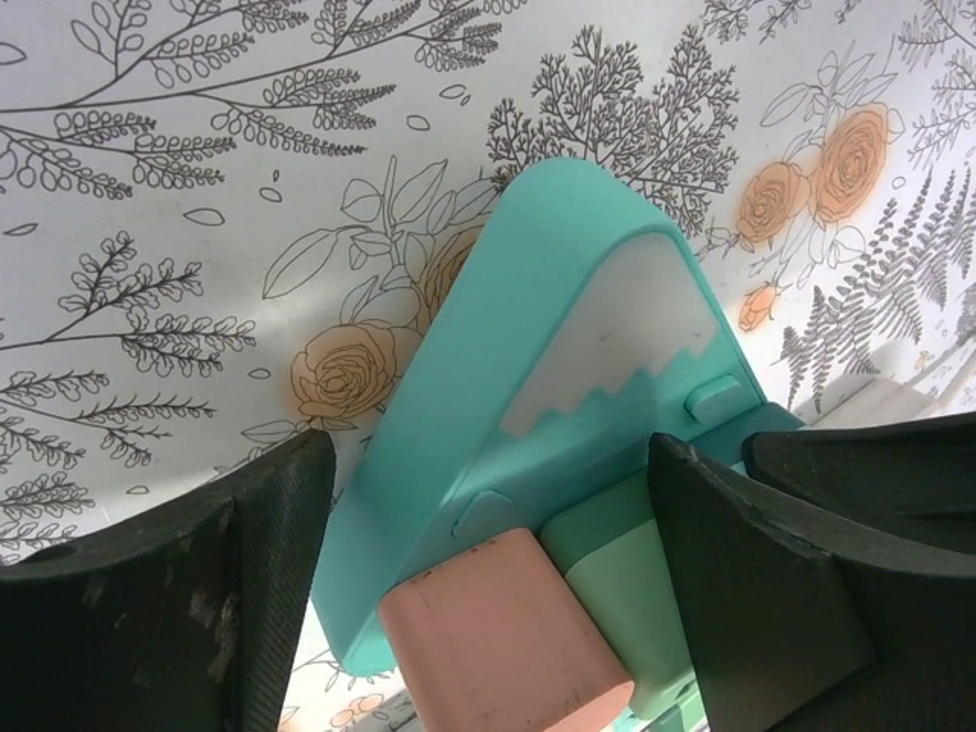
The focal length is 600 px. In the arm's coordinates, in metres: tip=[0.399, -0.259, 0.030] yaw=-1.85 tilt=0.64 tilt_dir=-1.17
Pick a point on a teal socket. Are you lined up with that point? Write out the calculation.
Teal socket: pixel (458, 397)
Going straight down, the gripper lands at: (487, 442)
Gap right in the image ≈ -0.013 m
Gap up in the image ≈ 0.023 m
Image right, in the arm's axes = (cos(yaw), sin(yaw)) = (cos(-1.85), sin(-1.85)) = (-0.276, -0.961)
Image up, in the arm's axes = (-sin(yaw), cos(yaw)) = (0.961, -0.276)
Move = gap right × image right + gap up × image up = -0.013 × (-0.276, -0.961) + 0.023 × (0.961, -0.276) = (0.026, 0.006) m
New position = tip + move = (0.399, -0.259) + (0.026, 0.006) = (0.425, -0.253) m
Length of the move = √(0.026² + 0.006²) = 0.027 m
Lined up (within 0.02 m)? 0.027 ≥ 0.02, so no
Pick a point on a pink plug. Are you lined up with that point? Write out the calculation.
Pink plug: pixel (505, 647)
Going straight down, the gripper lands at: (487, 442)
Gap right in the image ≈ -0.018 m, after correcting for the viewing angle (in raw pixels, the point is right of the landing spot)
Gap up in the image ≈ -0.020 m
Image right, in the arm's axes = (cos(yaw), sin(yaw)) = (cos(-1.85), sin(-1.85)) = (-0.276, -0.961)
Image up, in the arm's axes = (-sin(yaw), cos(yaw)) = (0.961, -0.276)
Move = gap right × image right + gap up × image up = -0.018 × (-0.276, -0.961) + (-0.020) × (0.961, -0.276) = (-0.014, 0.023) m
New position = tip + move = (0.399, -0.259) + (-0.014, 0.023) = (0.385, -0.236) m
Length of the move = √((-0.014)² + 0.023²) = 0.027 m
Lined up (within 0.02 m)? 0.027 ≥ 0.02, so no
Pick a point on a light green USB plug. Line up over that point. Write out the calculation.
Light green USB plug: pixel (618, 587)
Going straight down, the gripper lands at: (487, 442)
Gap right in the image ≈ 0.009 m
Gap up in the image ≈ -0.016 m
Image right, in the arm's axes = (cos(yaw), sin(yaw)) = (cos(-1.85), sin(-1.85)) = (-0.276, -0.961)
Image up, in the arm's axes = (-sin(yaw), cos(yaw)) = (0.961, -0.276)
Move = gap right × image right + gap up × image up = 0.009 × (-0.276, -0.961) + (-0.016) × (0.961, -0.276) = (-0.018, -0.004) m
New position = tip + move = (0.399, -0.259) + (-0.018, -0.004) = (0.381, -0.263) m
Length of the move = √((-0.018)² + (-0.004)²) = 0.018 m
Lined up before the move (within 0.02 m)? 0.018 < 0.02, so yes
